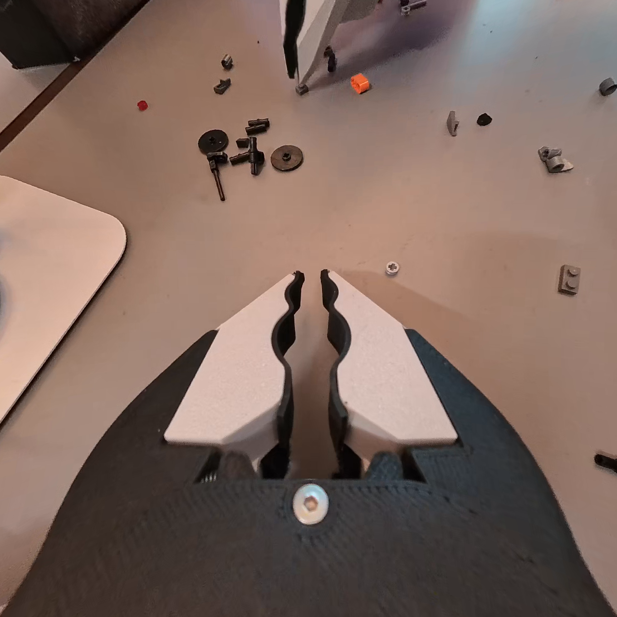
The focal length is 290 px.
Q: Estimate how far from the lens the round light stud located at <392, 268> is. Use centimetres. Reply in plain English.
A: The camera sees the round light stud located at <392, 268> at a depth of 17.5 centimetres.
Q: What distance separates the red stud located at <142, 105> from the camera, in centimetres? Reply in plain English.
A: The distance from the camera to the red stud located at <142, 105> is 24.9 centimetres.
Q: How much is the distance from pixel <253, 86> to pixel <35, 411>, in centimetres? Reply in plain English.
A: The distance of pixel <253, 86> from pixel <35, 411> is about 28.4 centimetres.
Q: Distance from the white board located at <44, 258> to pixel <310, 228>, in centimetres? Reply in plain English.
A: As the crow flies, pixel <310, 228> to the white board located at <44, 258> is 18.7 centimetres.
Q: does pixel <272, 399> sit closer to the lens than pixel <310, 228> does
A: yes
Q: Work out how far the white board located at <44, 258> is from the camera's viewpoint. Use centimetres. Reply in plain English.
A: The camera is separated from the white board located at <44, 258> by 20.4 centimetres.
